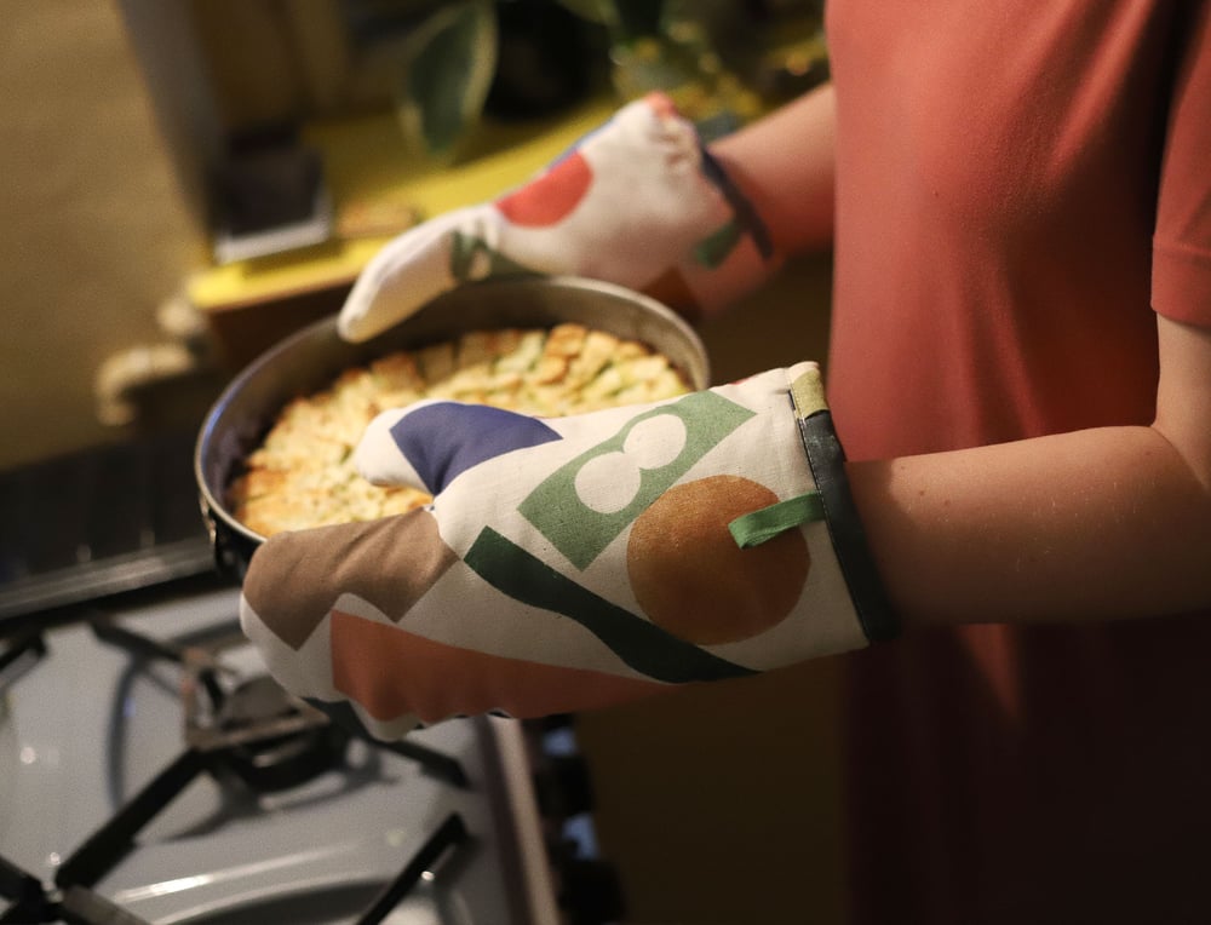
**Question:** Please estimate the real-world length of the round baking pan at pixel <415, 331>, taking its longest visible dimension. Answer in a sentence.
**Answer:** My estimate is 27.4 centimeters.

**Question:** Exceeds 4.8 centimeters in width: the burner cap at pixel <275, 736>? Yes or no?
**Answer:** yes

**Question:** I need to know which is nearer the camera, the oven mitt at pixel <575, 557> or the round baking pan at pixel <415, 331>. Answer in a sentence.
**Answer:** The oven mitt sits closer.

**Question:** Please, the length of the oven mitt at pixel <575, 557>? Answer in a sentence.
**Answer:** It's about 26.3 centimeters long.

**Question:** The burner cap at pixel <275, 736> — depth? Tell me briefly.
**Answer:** 88.8 centimeters.

